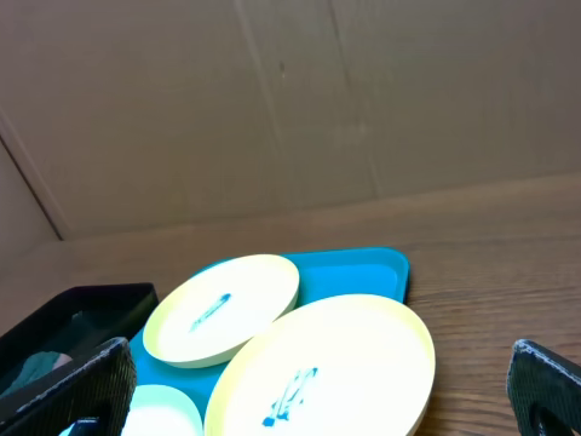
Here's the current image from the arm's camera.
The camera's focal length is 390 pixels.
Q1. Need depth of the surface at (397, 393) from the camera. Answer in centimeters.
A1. ~27.7 cm.

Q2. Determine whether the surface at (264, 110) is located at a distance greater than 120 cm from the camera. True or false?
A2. False.

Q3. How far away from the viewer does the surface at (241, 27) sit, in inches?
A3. ~23.3 in.

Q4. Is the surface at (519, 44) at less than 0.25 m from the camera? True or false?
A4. False.

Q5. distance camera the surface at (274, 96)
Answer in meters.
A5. ~0.623 m.

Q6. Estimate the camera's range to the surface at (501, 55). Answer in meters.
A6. ~0.475 m.

